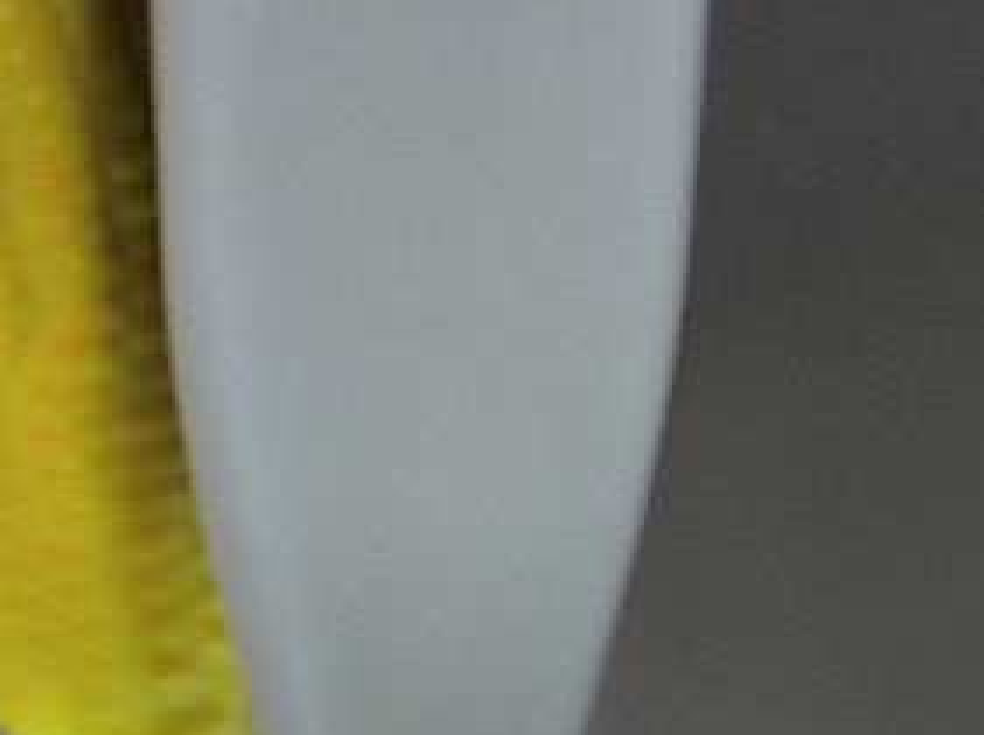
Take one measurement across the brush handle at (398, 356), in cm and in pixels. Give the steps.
True size ~ 3.4 cm
Endpoints: (176, 356), (670, 356)
Size in pixels = 670 - 176 = 494 px
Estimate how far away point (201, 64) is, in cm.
10.5
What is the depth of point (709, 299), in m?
0.175
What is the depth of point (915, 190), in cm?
16.8
